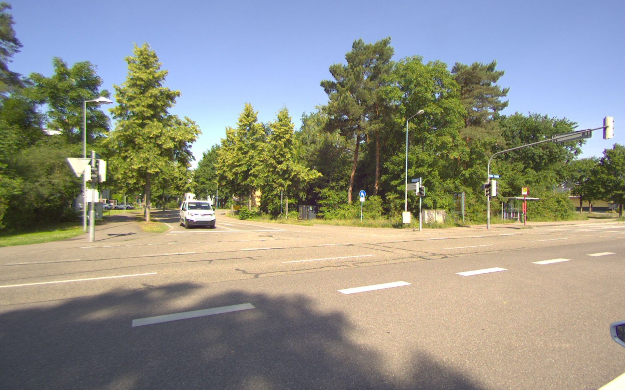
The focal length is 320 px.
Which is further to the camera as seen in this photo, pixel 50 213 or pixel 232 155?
pixel 232 155

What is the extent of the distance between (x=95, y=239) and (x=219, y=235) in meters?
4.84

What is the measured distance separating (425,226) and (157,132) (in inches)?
808

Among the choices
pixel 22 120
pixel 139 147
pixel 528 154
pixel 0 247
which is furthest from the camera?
pixel 528 154

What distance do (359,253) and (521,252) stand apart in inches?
188

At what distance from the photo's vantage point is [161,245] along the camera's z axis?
37.2 feet

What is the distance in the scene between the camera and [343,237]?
14.5 meters

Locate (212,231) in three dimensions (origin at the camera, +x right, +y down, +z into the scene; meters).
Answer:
(-5.56, 1.76, 17.32)

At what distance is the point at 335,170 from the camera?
37.3m

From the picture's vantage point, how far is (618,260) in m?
8.12

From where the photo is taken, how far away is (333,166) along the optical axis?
1417 inches

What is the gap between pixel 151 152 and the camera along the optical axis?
2266cm

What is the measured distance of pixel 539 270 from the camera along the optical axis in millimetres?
6868

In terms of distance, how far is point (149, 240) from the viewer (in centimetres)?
1258

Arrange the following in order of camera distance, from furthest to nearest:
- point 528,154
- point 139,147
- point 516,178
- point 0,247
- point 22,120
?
1. point 528,154
2. point 516,178
3. point 22,120
4. point 139,147
5. point 0,247

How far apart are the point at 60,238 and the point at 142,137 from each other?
1215 cm

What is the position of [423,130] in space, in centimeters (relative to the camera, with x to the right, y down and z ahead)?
(987, -581, 2912)

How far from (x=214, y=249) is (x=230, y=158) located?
3104cm

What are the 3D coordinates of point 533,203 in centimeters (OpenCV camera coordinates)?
(2441, 63, 3588)

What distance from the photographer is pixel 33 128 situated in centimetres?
2580

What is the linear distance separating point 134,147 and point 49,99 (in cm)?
577

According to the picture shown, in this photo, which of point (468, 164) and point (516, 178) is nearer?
point (468, 164)
